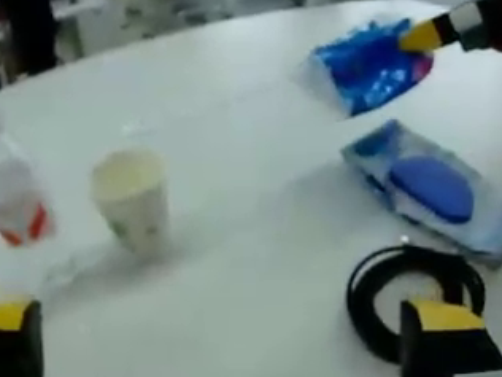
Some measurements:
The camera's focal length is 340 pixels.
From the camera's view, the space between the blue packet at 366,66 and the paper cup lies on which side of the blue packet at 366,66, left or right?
left
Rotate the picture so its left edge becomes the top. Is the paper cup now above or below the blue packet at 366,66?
above
